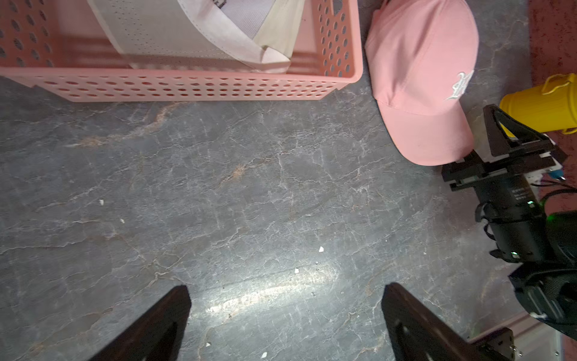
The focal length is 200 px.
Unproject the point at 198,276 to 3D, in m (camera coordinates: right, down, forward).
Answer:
(-0.113, 0.118, 0.263)

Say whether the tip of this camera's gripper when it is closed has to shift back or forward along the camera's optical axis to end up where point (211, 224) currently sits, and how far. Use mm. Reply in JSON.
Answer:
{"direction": "forward", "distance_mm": 173}

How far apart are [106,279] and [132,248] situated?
3.9cm

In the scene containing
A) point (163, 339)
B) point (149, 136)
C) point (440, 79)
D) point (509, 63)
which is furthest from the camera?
point (509, 63)

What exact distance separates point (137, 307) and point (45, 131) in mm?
210

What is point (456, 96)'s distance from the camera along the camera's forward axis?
0.300m

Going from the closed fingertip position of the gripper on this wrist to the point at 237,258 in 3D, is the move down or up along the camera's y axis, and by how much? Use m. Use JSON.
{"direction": "down", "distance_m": 0.051}

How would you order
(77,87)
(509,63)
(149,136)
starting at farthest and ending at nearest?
(509,63) → (149,136) → (77,87)

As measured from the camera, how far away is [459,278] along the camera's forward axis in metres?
0.410

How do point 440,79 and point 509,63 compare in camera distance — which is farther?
point 509,63

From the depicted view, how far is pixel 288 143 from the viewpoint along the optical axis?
302mm

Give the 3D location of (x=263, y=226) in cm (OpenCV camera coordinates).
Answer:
(-3.2, 6.4, 28.9)

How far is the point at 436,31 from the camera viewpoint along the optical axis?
10.63 inches

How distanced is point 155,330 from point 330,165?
0.937 feet

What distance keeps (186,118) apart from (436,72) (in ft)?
1.127

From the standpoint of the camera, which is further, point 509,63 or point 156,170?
point 509,63

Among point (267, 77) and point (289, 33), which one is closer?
point (267, 77)

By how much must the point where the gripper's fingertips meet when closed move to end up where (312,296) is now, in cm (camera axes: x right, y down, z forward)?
(4.0, 11.8, 21.6)

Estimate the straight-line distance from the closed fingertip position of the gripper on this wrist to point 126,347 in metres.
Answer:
0.059

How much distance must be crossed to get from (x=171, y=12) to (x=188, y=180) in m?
0.169

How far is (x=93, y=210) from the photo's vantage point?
0.754 ft

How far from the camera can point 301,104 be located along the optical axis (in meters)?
0.309

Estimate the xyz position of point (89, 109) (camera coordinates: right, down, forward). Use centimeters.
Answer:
(-22.3, -7.4, 22.9)

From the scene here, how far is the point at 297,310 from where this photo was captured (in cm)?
30.3

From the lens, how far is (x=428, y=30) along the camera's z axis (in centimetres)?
27.3

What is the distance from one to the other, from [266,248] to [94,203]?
21.0cm

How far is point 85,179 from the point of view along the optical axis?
0.748 feet
